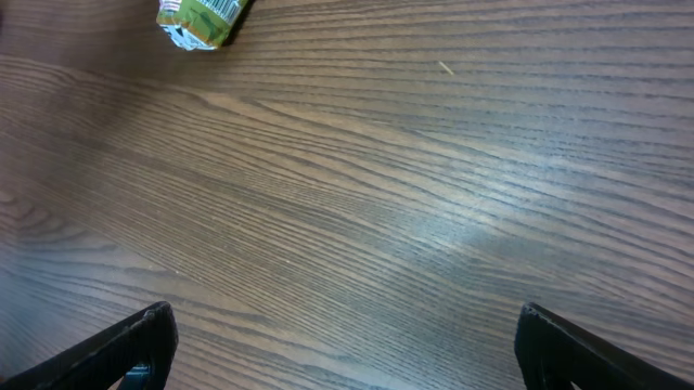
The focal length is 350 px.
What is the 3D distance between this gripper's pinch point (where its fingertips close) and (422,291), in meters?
0.148

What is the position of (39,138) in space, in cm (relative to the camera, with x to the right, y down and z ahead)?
(-35.2, -6.4, 40.2)

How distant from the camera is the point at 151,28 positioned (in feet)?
1.160

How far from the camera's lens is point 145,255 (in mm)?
323

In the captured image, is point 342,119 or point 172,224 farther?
point 172,224

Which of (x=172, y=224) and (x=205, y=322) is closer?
(x=205, y=322)

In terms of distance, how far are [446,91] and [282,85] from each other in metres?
0.131

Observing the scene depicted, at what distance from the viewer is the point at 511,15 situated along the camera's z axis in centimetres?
22.9

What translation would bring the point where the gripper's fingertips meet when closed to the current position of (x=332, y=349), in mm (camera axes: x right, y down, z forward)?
(-8, 76, 154)

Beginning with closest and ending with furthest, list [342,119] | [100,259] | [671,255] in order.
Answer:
[671,255], [342,119], [100,259]

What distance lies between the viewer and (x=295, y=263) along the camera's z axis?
10.49 inches

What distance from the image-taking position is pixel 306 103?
10.94 inches

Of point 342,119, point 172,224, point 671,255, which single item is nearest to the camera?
point 671,255

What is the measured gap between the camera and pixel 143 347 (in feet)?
0.264

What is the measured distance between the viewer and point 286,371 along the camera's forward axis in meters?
0.259

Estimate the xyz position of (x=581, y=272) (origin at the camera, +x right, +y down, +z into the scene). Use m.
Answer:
(0.137, 0.045, 0.200)

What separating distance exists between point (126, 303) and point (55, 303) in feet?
0.340

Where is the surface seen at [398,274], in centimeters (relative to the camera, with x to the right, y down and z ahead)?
(3.7, 5.5, 23.8)

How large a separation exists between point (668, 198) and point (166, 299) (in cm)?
36.5

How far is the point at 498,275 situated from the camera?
0.707 ft

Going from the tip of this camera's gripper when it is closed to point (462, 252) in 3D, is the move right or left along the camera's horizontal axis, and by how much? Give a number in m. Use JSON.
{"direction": "right", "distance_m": 0.076}

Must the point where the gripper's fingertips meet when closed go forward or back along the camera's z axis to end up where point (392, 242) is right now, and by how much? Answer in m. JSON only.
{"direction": "forward", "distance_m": 0.147}

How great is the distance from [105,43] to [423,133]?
1.187 ft

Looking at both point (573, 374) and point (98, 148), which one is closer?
point (573, 374)

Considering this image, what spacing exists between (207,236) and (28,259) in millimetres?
250

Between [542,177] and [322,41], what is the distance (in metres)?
0.189

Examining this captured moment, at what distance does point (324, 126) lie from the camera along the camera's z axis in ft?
0.886
